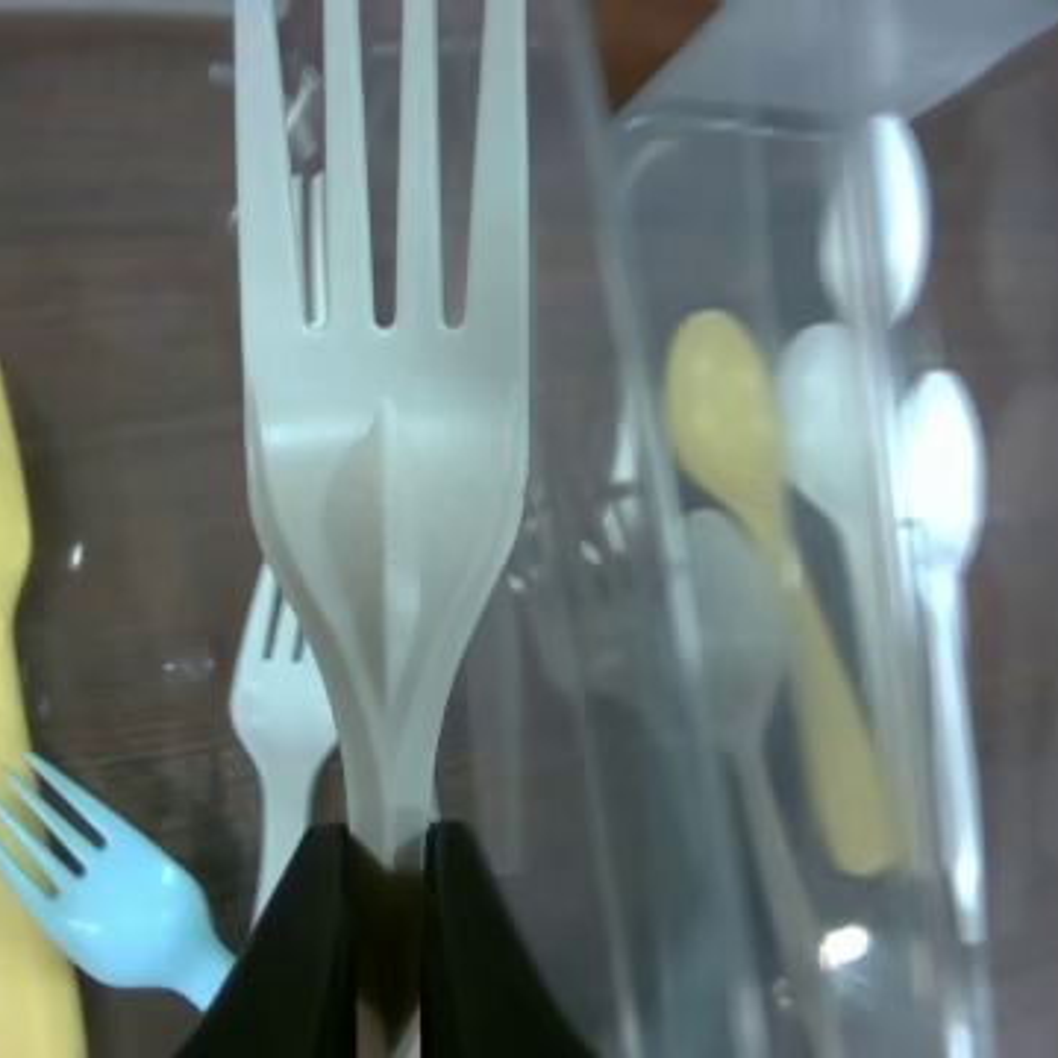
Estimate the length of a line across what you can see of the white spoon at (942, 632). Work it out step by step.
Real size ≈ 14.1 cm
Opposite edges: (941, 371), (944, 853)
Size in the image = √((944 − 941)² + (853 − 371)²) = 482 px
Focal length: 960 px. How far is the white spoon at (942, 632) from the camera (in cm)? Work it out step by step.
Depth = focal length × real size ÷ size in the image = 960 × 14.1 ÷ 482 = 28.1 cm
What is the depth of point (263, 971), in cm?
6.4
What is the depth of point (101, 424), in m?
0.217
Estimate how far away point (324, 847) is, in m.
0.085
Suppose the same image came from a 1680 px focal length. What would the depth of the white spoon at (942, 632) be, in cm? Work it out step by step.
Depth = focal length × real size ÷ size in the image = 1680 × 14.1 ÷ 482 = 49.1 cm
